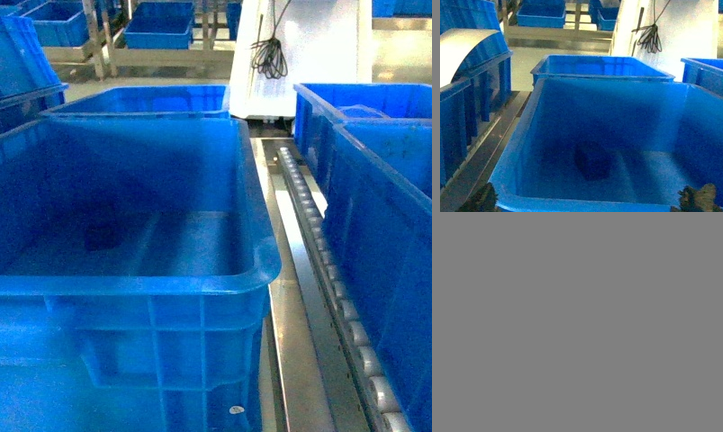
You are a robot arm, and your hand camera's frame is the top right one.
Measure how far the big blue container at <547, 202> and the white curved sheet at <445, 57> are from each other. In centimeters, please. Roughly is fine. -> 42 cm
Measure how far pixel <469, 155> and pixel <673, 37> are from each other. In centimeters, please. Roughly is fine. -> 110 cm
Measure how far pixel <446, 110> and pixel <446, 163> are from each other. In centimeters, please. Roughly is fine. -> 9 cm
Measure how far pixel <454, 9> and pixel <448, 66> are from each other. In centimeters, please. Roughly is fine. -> 18 cm
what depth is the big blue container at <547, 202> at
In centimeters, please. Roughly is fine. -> 17 cm
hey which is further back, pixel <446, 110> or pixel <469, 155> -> pixel <469, 155>
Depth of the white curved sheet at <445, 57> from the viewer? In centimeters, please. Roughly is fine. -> 49 cm
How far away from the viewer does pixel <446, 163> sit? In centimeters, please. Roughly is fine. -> 45 cm
